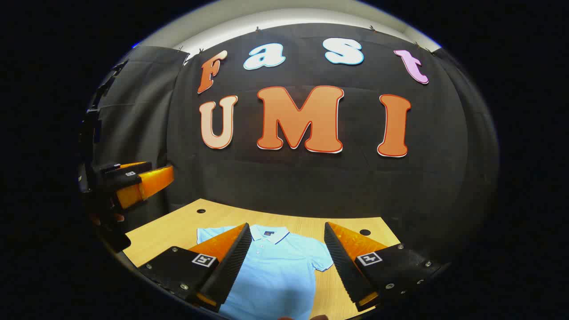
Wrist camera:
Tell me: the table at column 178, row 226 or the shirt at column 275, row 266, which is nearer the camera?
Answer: The shirt is nearer.
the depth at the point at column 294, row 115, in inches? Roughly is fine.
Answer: That's 21 in.
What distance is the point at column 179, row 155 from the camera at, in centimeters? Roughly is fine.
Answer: Approximately 65 cm.
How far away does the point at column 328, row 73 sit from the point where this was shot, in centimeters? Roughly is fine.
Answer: About 48 cm from the camera.
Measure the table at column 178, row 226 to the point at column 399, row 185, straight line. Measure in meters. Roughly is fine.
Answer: roughly 1.02 m
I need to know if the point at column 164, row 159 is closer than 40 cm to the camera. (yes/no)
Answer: No.
